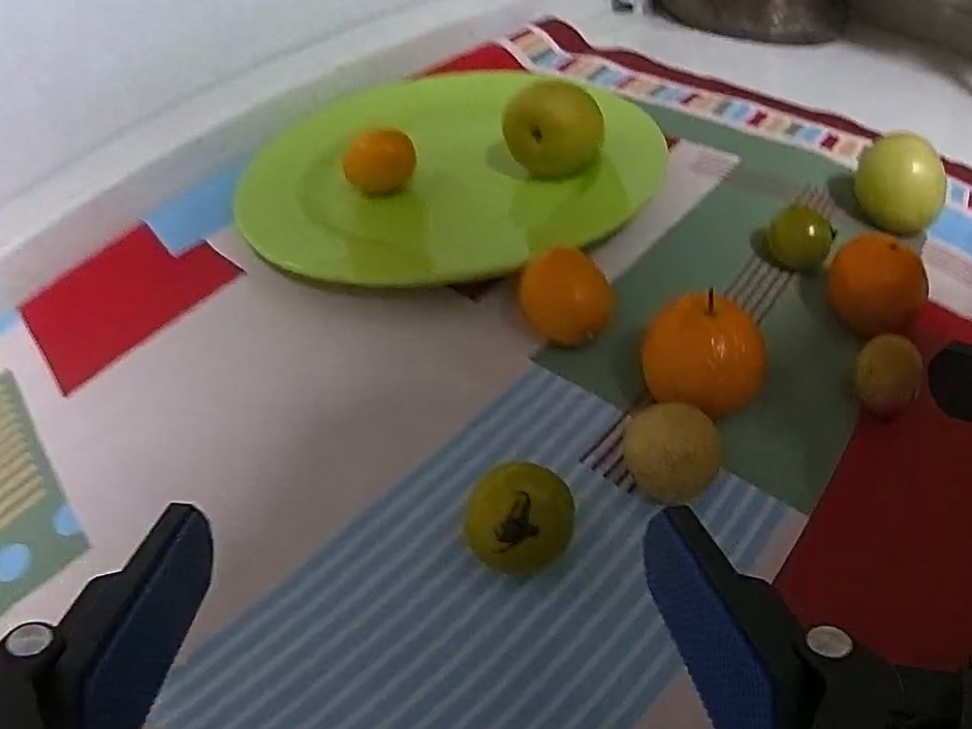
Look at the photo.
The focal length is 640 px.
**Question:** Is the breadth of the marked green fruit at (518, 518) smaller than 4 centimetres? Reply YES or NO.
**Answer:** YES

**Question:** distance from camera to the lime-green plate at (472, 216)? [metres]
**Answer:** Around 0.29 metres.

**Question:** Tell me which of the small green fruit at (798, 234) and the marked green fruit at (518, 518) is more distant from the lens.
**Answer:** That's the small green fruit.

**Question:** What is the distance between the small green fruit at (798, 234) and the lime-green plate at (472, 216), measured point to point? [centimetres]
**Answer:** 15 centimetres or so.

